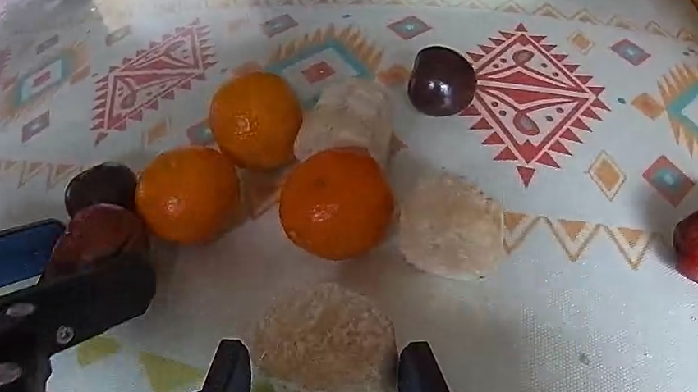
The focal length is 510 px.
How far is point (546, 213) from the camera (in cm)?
15.4
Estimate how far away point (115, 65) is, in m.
0.264
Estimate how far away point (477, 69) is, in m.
0.208
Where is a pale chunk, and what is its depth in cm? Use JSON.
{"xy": [328, 368], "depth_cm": 10.8}
